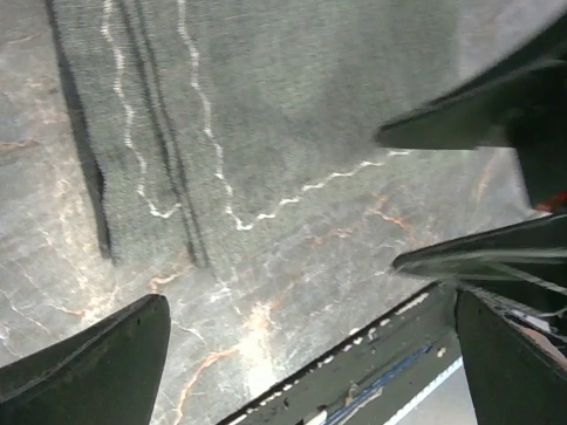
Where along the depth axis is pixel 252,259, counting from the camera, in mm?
296

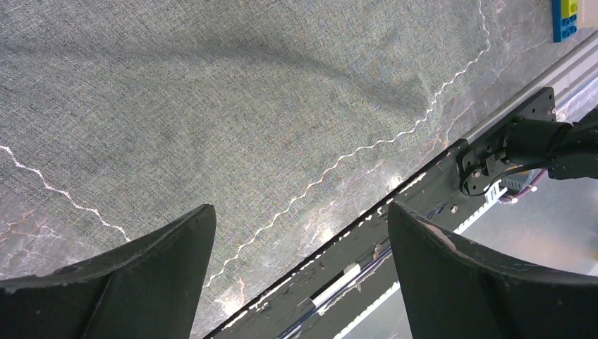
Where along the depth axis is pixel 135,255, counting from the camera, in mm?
84

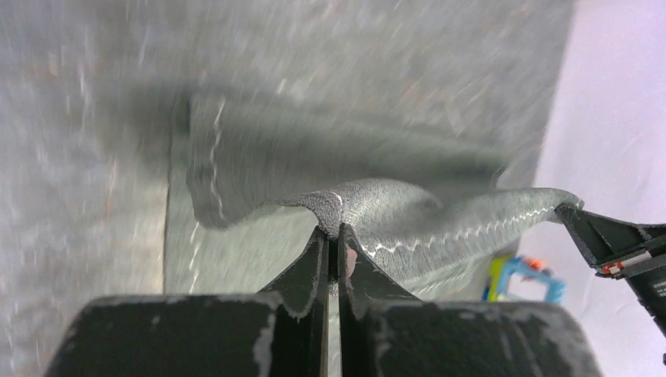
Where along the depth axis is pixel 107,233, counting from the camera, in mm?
214

